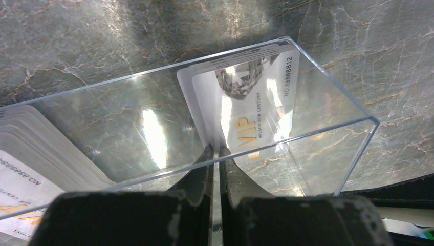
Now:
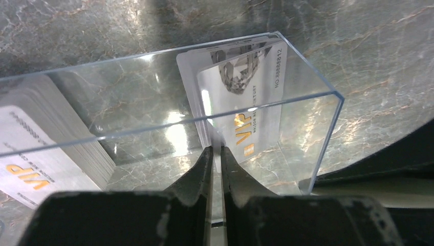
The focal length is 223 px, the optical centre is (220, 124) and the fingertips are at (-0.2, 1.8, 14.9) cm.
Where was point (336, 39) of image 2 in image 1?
[363, 50]
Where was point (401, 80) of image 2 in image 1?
[411, 93]
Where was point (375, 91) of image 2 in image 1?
[386, 103]
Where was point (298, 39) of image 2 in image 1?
[327, 48]
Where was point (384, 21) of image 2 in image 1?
[411, 35]
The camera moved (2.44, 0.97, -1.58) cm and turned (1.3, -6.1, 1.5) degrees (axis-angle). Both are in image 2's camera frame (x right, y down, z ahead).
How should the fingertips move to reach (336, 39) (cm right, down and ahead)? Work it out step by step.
Match in image 1: (363, 50)
Lens distortion: small
With the camera's turn undone = (363, 50) rotated by (-1.3, 6.1, -1.5) degrees = (396, 46)
Disparity in x = 396 - 336 = 60 px
Pixels from centre = 396 - 220 = 176 px
Depth = (focal length × move right - pixels from centre × move ahead) / disparity = (223 × 2.44 - 176 × (-1.58)) / 60 = (544.12 - (-278.08)) / 60 = 822.2 / 60 = 13.7 cm
Right of the camera = (x - centre x) × depth / focal length = (336 - 220) × 13.7 / 223 = 7.1 cm
Down from the camera = (y - centre y) × depth / focal length = (39 - 124) × 13.7 / 223 = -5.2 cm
From the fingertips = (right, down, depth) - fingertips = (7.1, -5.2, 13.7) - (-0.2, 1.8, 14.9) = (7.3, -7.0, -1.2) cm
Is that point where the fingertips would close? no
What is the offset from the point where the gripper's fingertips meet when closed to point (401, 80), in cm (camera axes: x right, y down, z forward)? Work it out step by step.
Match in image 1: (411, 93)
Lens distortion: small
With the camera's turn undone = (411, 93) rotated by (-1.3, 6.1, -1.5) degrees = (455, 89)
Disparity in x = 455 - 401 = 54 px
Pixels from centre = 455 - 220 = 235 px
Depth = (focal length × move right - pixels from centre × move ahead) / disparity = (223 × 2.44 - 235 × (-1.58)) / 54 = (544.12 - (-371.3)) / 54 = 915.42 / 54 = 17.0 cm
Right of the camera ≈ 14.0 cm
Down from the camera ≈ -3.3 cm
From the fingertips = (right, down, depth) - fingertips = (14.0, -3.3, 17.0) - (-0.2, 1.8, 14.9) = (14.2, -5.1, 2.1) cm
Is that point where the fingertips would close? no
